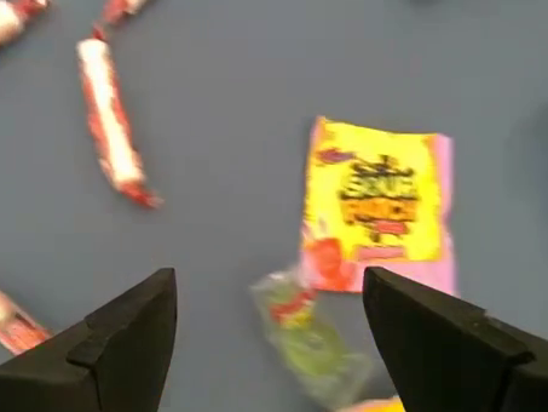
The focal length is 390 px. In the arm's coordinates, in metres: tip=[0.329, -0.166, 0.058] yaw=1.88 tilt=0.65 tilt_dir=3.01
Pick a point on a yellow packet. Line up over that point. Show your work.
Yellow packet: pixel (380, 207)
Going straight down, the gripper lands at: (213, 298)
Error right in the picture ≈ 0.079 m
Error up in the picture ≈ 0.042 m
Picture right, in the arm's axes = (cos(yaw), sin(yaw)) = (cos(1.88), sin(1.88)) = (-0.304, 0.953)
Picture up, in the arm's axes = (-sin(yaw), cos(yaw)) = (-0.953, -0.304)
Move = error right · picture right + error up · picture up = 0.079 · (-0.304, 0.953) + 0.042 · (-0.953, -0.304) = (-0.064, 0.063) m
Goal = tip + move = (0.329, -0.166) + (-0.064, 0.063) = (0.265, -0.103) m
Length of the move = √((-0.064)² + 0.063²) = 0.090 m
Already lined up (within 0.02 m)? 0.090 ≥ 0.02, so no
